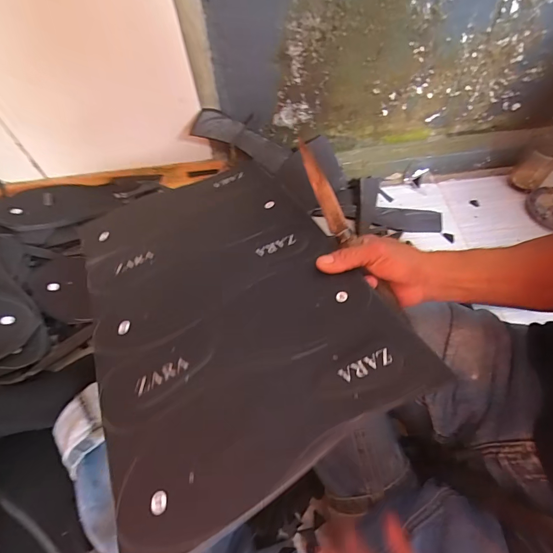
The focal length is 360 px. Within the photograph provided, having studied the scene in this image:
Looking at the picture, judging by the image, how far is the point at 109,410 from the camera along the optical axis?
299 millimetres

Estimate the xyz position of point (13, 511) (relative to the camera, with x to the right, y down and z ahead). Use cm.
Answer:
(-27.8, 25.1, 39.6)

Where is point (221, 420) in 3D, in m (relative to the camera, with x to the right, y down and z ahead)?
(-0.041, 0.111, 0.273)

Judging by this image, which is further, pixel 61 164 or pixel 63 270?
pixel 61 164

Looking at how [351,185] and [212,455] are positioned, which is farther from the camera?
[351,185]

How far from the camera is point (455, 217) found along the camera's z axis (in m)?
0.676

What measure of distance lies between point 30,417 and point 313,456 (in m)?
0.352

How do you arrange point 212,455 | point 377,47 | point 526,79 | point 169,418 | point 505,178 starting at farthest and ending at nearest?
point 505,178 > point 526,79 > point 377,47 > point 169,418 > point 212,455

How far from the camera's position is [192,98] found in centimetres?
59.6

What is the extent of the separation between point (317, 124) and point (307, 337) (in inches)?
19.65

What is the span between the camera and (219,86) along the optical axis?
604mm

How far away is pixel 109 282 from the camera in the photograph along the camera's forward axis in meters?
0.413

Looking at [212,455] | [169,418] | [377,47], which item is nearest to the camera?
[212,455]

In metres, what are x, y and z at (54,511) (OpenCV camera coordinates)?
(-0.244, 0.262, 0.410)

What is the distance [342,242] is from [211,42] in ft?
1.267

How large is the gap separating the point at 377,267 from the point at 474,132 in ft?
1.905

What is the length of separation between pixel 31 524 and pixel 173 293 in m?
0.288

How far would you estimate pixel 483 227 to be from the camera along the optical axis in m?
0.668

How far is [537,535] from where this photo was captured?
0.286 m

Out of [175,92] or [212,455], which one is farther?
[175,92]

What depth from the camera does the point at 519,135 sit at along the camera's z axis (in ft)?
2.413

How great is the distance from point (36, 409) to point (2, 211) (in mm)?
368

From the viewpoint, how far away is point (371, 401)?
26.3cm
